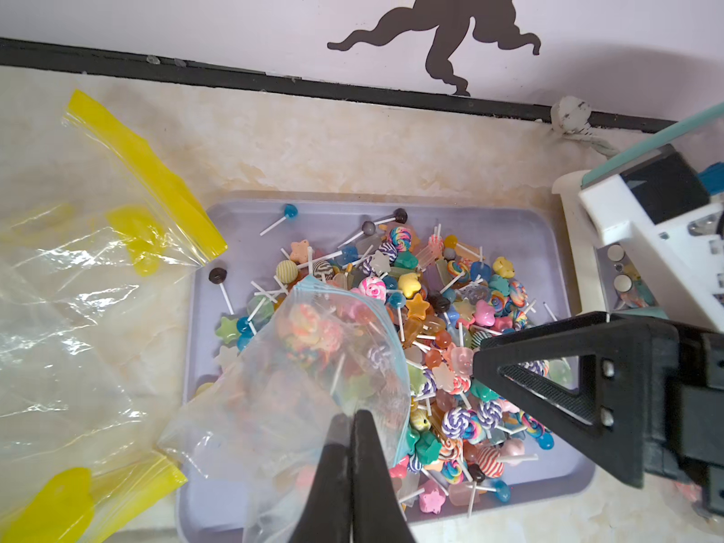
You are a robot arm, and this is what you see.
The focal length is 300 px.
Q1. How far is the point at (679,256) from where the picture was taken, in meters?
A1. 0.155

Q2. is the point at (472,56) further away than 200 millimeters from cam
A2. Yes.

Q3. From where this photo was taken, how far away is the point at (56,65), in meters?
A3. 0.279

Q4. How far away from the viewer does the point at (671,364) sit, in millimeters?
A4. 139

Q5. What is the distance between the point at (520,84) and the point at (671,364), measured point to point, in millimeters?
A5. 376

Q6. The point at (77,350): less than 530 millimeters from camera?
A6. Yes.

